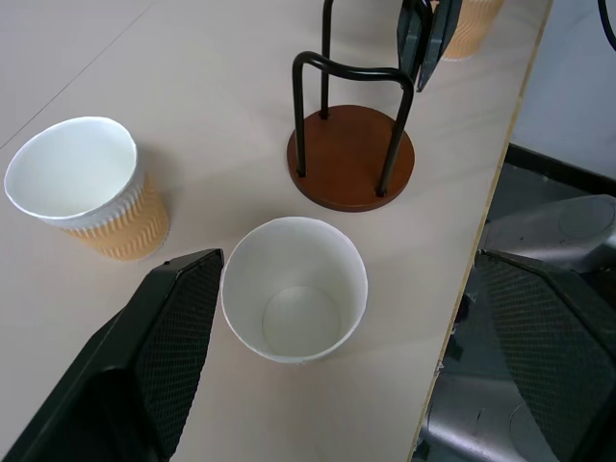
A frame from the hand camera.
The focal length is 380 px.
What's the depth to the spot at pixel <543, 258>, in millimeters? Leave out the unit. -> 448
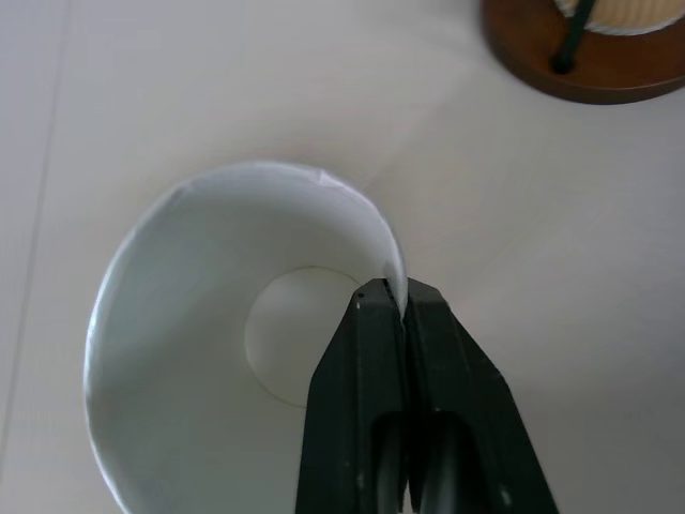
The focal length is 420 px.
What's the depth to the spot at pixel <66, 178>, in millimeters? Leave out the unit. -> 222
